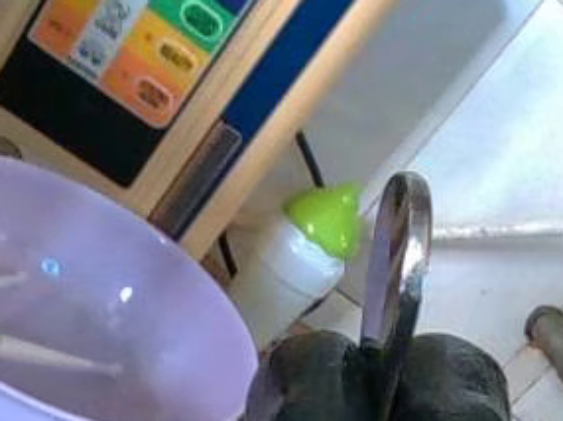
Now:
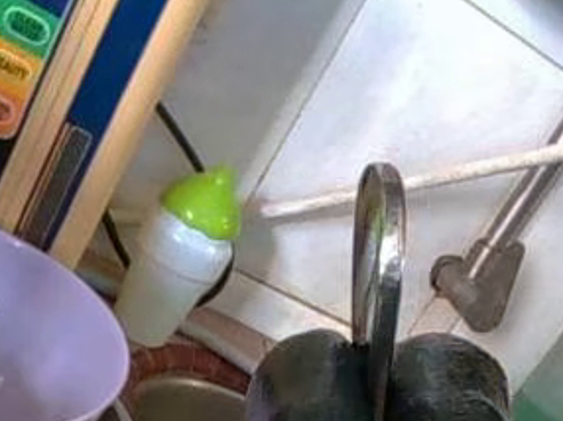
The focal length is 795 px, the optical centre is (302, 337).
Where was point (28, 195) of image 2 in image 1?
[167, 187]
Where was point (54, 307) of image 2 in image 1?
[183, 304]
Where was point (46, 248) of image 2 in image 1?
[177, 242]
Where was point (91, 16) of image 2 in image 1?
[266, 20]
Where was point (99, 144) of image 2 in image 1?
[247, 146]
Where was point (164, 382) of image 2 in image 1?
hidden
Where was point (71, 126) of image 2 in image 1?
[224, 125]
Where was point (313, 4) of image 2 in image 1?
[461, 36]
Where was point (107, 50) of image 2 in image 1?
[275, 55]
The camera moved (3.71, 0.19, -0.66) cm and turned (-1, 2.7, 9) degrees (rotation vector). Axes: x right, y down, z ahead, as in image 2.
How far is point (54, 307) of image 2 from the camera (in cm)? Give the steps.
Same point in image 1: (183, 304)
Lens distortion: small
Corrected for the turn = (183, 304) rotated by (1, -2.7, -9) degrees = (140, 312)
Shift in x = 140 - 54 = 86 px
Pixels from centre = 140 - 302 = -162 px
Depth = (focal length * move right - pixels from centre * move ahead) / shift = (795 * 3.71 - (-162) * (-0.66)) / 86 = (2949.45 - 106.92) / 86 = 2842.53 / 86 = 33.1 cm
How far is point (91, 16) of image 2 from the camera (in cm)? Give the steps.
Same point in image 1: (266, 20)
Lens distortion: small
Corrected for the turn = (266, 20) rotated by (1, -2.7, -9) degrees = (177, 15)
Shift in x = 177 - 91 = 86 px
Pixels from centre = 177 - 302 = -125 px
Depth = (focal length * move right - pixels from centre * move ahead) / shift = (795 * 3.71 - (-125) * (-0.66)) / 86 = (2949.45 - 82.5) / 86 = 2866.95 / 86 = 33.3 cm
